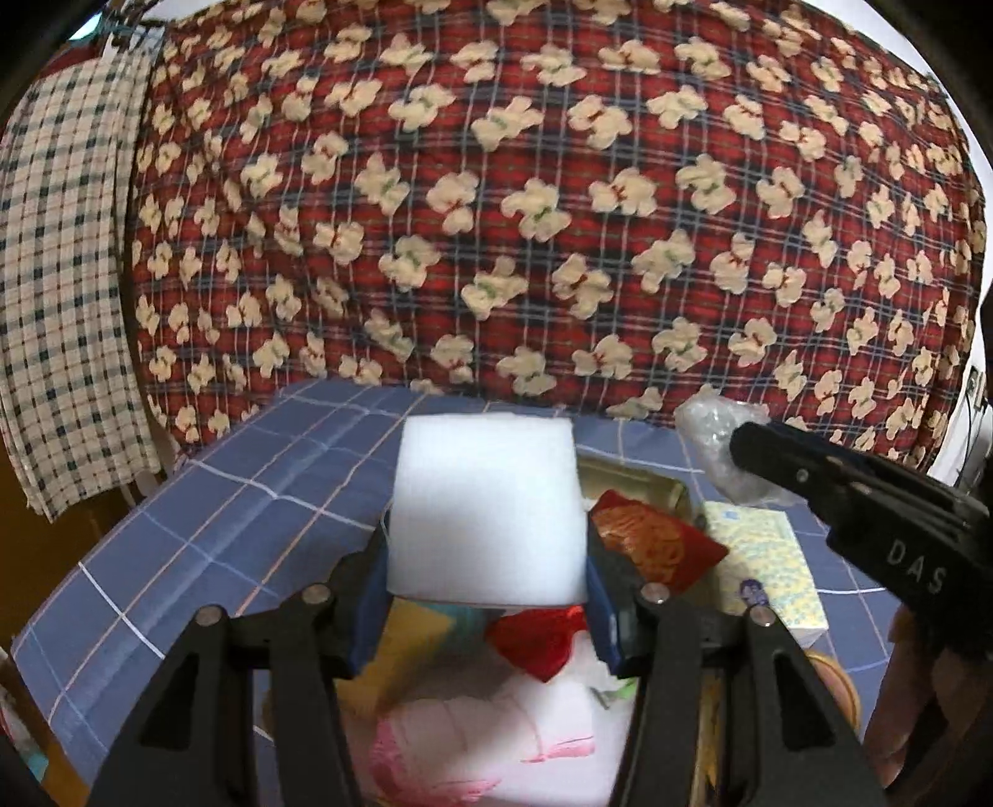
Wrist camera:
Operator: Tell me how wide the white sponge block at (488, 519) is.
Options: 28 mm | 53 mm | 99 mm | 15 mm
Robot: 53 mm
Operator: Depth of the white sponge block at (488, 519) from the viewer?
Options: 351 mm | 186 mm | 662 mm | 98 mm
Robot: 98 mm
